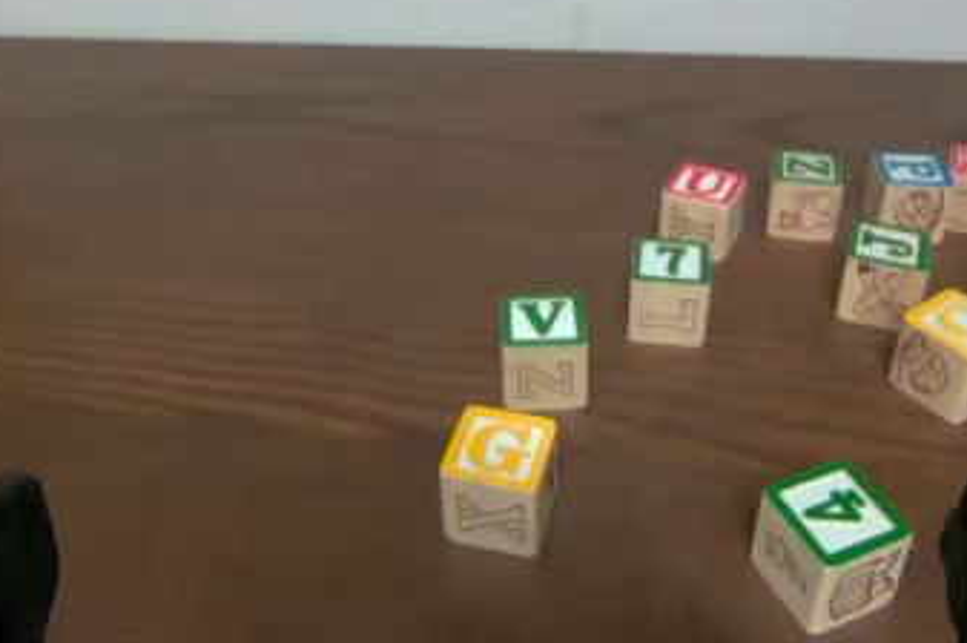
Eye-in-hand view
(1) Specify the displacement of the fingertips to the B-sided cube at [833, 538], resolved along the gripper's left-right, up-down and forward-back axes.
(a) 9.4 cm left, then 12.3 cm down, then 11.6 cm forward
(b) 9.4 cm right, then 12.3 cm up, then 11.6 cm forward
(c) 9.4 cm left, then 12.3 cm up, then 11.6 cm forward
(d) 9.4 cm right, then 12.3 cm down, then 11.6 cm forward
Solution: d
